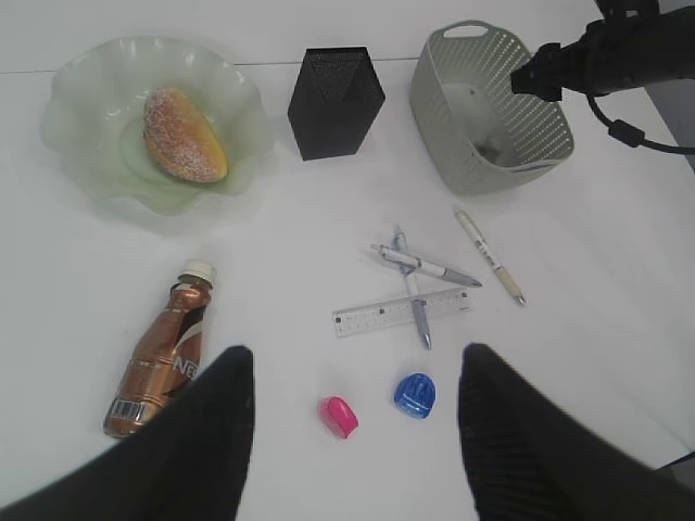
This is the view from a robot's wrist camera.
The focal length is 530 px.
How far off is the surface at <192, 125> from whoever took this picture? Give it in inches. 21.4 inches
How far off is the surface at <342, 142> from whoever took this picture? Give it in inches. 24.8 inches
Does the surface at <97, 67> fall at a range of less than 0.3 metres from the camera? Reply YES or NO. NO
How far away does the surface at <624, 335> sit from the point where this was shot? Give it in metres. 0.672 metres
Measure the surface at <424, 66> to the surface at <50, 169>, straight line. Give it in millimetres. 438 millimetres
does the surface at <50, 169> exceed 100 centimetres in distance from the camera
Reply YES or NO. NO
